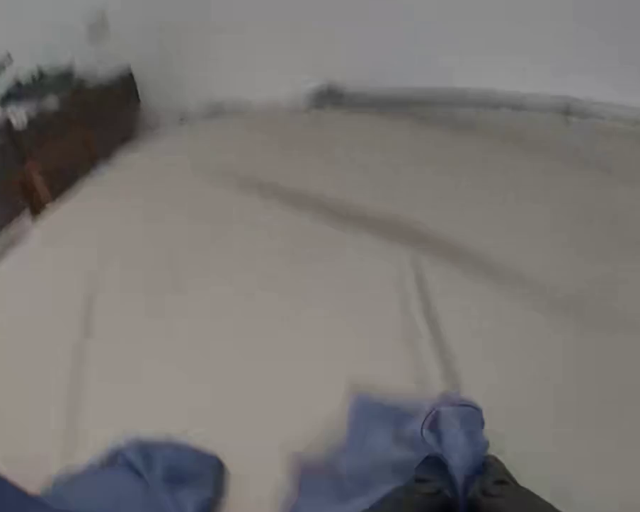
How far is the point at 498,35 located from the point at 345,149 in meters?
0.53

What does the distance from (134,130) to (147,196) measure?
104.6cm

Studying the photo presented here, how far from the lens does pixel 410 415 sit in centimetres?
30.6

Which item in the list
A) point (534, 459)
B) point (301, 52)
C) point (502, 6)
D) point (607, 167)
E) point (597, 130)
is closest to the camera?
point (534, 459)

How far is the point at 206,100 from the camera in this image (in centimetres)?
146.3

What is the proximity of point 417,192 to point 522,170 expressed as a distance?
18.7cm

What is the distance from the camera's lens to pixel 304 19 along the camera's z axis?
1111 millimetres

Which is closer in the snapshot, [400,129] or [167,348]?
[167,348]

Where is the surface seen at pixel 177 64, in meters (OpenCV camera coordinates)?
(-0.588, -0.715, 1.423)

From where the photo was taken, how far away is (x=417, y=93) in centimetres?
107.8

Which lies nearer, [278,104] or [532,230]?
[532,230]

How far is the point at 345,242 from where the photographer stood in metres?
0.53

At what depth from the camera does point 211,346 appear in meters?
0.44

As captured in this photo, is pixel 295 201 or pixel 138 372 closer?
pixel 138 372

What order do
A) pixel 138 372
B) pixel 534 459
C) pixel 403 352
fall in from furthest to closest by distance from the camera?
pixel 138 372 > pixel 403 352 > pixel 534 459

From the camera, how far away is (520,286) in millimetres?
388

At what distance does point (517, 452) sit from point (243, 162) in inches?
30.43

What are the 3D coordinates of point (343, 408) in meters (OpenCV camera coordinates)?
(0.015, 0.130, 0.334)

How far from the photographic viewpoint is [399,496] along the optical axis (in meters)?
0.08

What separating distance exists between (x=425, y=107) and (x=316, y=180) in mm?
439

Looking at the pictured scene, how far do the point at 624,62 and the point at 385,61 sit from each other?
0.65 meters

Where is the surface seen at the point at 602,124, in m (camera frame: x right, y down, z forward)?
(0.610, -0.321, 0.723)

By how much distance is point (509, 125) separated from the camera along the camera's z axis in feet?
2.52
